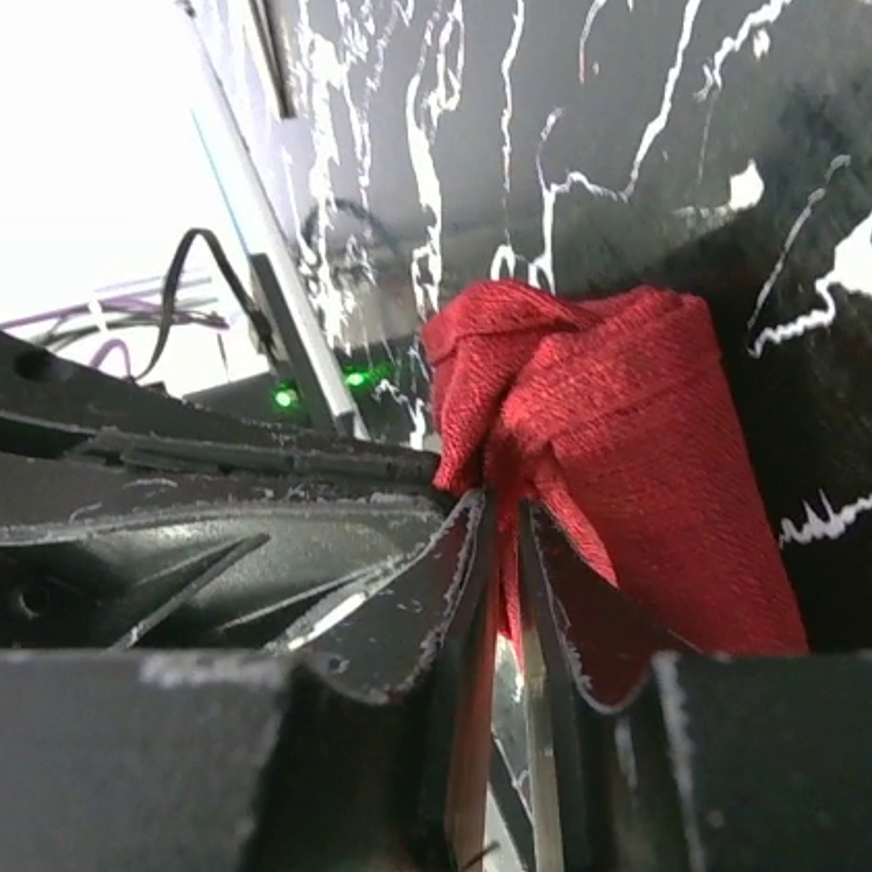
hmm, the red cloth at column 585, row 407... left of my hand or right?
right
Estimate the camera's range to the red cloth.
about 12.0 cm
